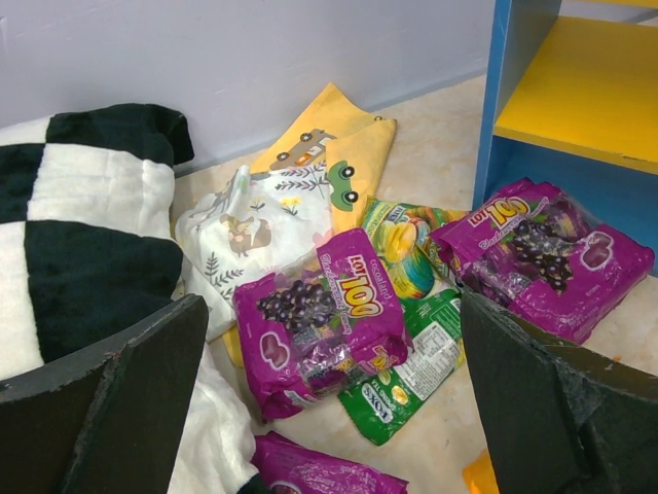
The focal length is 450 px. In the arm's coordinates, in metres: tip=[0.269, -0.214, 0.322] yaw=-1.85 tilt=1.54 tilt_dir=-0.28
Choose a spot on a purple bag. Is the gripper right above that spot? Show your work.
Purple bag: pixel (324, 334)
Spot straight below the gripper: (391, 483)
Error right in the image: about -0.047 m
Error up in the image: about 0.108 m
Image right, in the arm's axes = (cos(yaw), sin(yaw)) = (cos(-1.85), sin(-1.85)) = (-0.276, -0.961)
Image up, in the arm's axes = (-sin(yaw), cos(yaw)) = (0.961, -0.276)
Move = error right * image right + error up * image up = -0.047 * (-0.276, -0.961) + 0.108 * (0.961, -0.276) = (0.117, 0.015) m
New position = tip + move = (0.269, -0.214) + (0.117, 0.015) = (0.386, -0.199) m
Distance to move = sqrt(0.117^2 + 0.015^2) = 0.118 m
Lined up (within 0.02 m)? 0.118 >= 0.02, so no
